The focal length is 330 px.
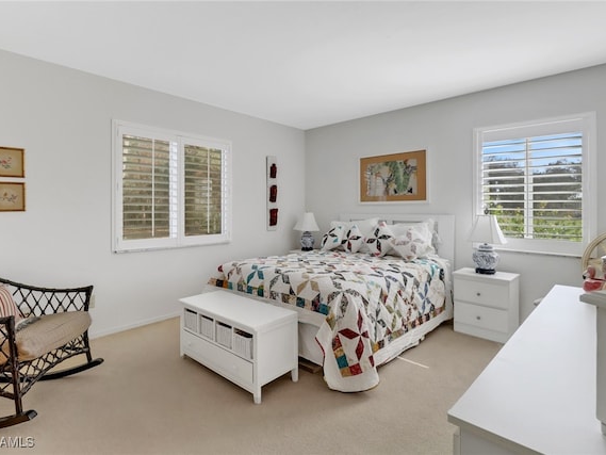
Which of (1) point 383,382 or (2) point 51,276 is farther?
(2) point 51,276

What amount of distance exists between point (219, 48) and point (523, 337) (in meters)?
2.73

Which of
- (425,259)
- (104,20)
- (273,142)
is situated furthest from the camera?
(273,142)

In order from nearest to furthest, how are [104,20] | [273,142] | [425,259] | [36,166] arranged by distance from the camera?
[104,20]
[36,166]
[425,259]
[273,142]

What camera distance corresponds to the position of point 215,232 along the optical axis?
4163 mm

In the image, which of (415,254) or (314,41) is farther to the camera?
(415,254)

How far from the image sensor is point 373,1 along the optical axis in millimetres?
2041

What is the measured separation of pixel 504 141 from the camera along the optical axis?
344 cm

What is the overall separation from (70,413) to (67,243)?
1.60 meters

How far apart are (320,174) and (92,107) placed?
3.04 m

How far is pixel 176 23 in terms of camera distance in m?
2.29

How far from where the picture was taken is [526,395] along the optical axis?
80cm

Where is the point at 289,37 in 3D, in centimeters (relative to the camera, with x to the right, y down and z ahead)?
(-10, -141, 245)

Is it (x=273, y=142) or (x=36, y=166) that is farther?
(x=273, y=142)

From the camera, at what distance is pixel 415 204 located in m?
4.10

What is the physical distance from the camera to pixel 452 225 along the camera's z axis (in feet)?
12.3

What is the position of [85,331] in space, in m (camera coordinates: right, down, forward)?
(-1.65, 0.79, 2.51)

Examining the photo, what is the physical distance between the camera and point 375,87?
345 cm

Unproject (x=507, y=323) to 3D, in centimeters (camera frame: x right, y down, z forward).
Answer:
(187, 88, 303)

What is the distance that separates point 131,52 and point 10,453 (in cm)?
278

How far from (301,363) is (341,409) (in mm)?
600

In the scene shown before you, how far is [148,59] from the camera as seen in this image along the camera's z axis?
2.81 meters

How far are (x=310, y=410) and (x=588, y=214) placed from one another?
296cm
